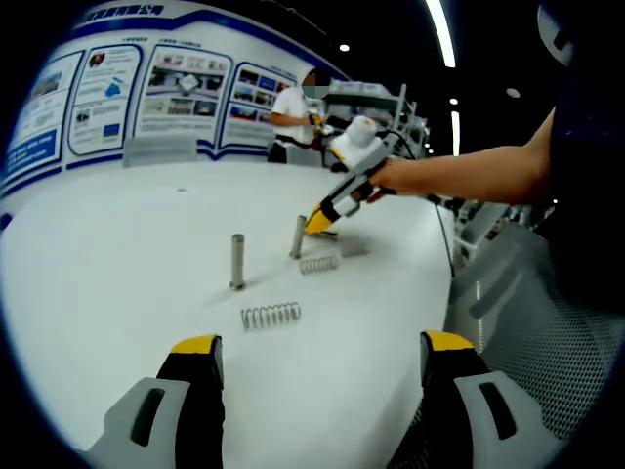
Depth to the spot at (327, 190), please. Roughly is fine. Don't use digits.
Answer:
Eighty-one centimetres.
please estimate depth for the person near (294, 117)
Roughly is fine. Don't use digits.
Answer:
One hundred forty centimetres.
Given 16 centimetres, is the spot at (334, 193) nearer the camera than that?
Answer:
No.
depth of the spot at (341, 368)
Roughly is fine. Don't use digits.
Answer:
Fourteen centimetres.
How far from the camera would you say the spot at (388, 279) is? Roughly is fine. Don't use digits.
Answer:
Twenty-eight centimetres.
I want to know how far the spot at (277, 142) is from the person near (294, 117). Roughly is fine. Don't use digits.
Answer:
Twenty-five centimetres.
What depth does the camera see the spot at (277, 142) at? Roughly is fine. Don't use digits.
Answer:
One hundred fifty-five centimetres.
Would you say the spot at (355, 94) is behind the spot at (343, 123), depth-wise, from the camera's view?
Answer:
No.
